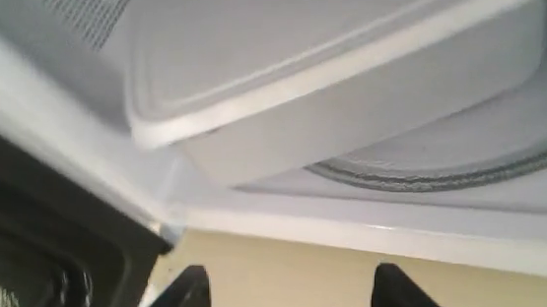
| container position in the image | (324, 63) |
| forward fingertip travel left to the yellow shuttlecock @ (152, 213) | Can't see any yellow shuttlecock. |
